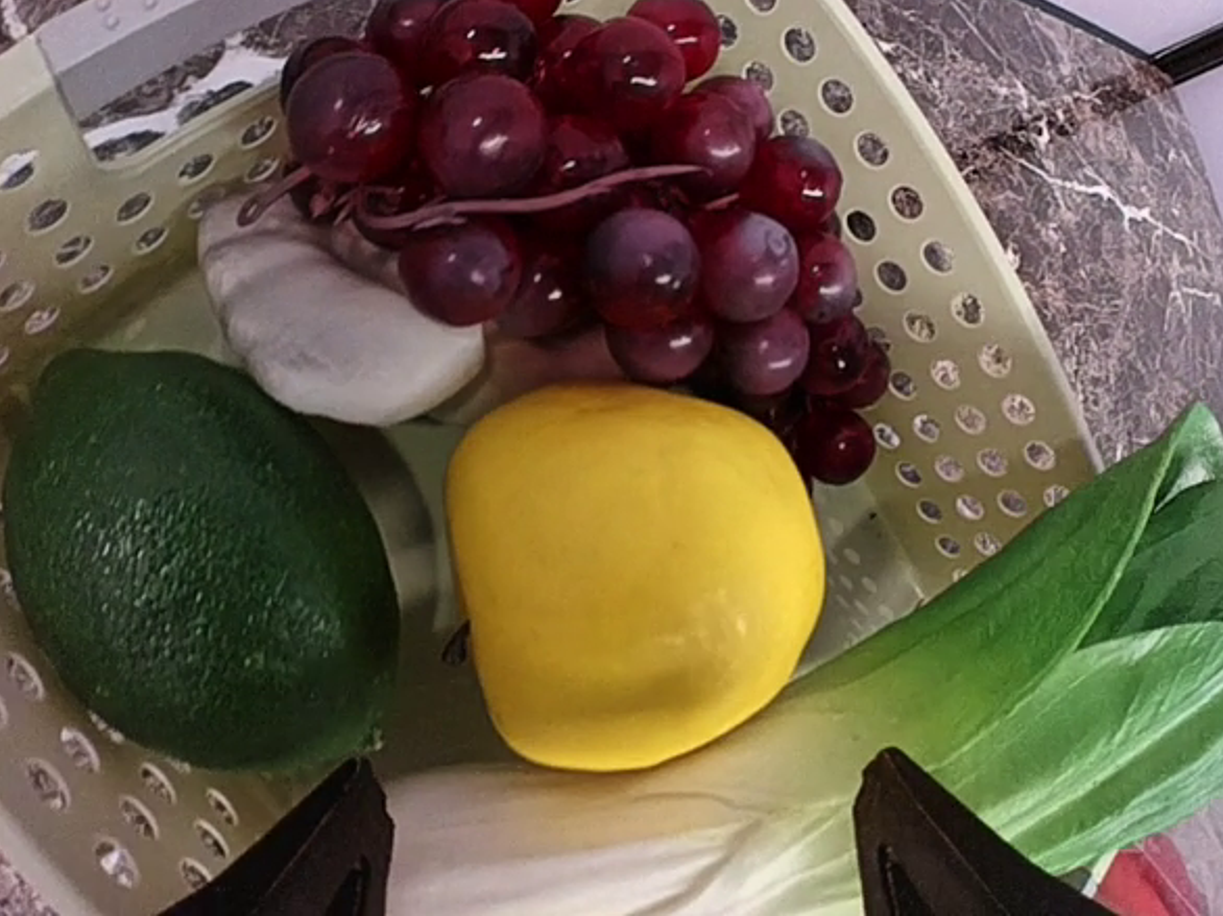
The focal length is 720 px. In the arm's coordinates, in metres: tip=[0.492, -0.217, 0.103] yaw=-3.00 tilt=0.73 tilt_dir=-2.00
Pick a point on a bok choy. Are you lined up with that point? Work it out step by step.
Bok choy: at (1065, 666)
Going straight down, the gripper lands at: (564, 755)
Error right in the image ≈ 0.074 m
Error up in the image ≈ 0.011 m
Image right, in the arm's axes = (cos(yaw), sin(yaw)) = (cos(-3.00), sin(-3.00)) = (-0.990, -0.141)
Image up, in the arm's axes = (-sin(yaw), cos(yaw)) = (0.141, -0.990)
Move = error right × image right + error up × image up = 0.074 × (-0.990, -0.141) + 0.011 × (0.141, -0.990) = (-0.072, -0.021) m
New position = tip + move = (0.492, -0.217) + (-0.072, -0.021) = (0.420, -0.238) m
Length of the move = √((-0.072)² + (-0.021)²) = 0.075 m
Lined up (within 0.02 m)? 0.075 ≥ 0.02, so no
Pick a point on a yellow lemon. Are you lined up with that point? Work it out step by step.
Yellow lemon: at (633, 572)
Going straight down, the gripper lands at: (564, 755)
Error right in the image ≈ 0.006 m
Error up in the image ≈ 0.033 m
Image right, in the arm's axes = (cos(yaw), sin(yaw)) = (cos(-3.00), sin(-3.00)) = (-0.990, -0.141)
Image up, in the arm's axes = (-sin(yaw), cos(yaw)) = (0.141, -0.990)
Move = error right × image right + error up × image up = 0.006 × (-0.990, -0.141) + 0.033 × (0.141, -0.990) = (-0.001, -0.034) m
New position = tip + move = (0.492, -0.217) + (-0.001, -0.034) = (0.491, -0.251) m
Length of the move = √((-0.001)² + (-0.034)²) = 0.034 m
Lined up (within 0.02 m)? 0.034 ≥ 0.02, so no
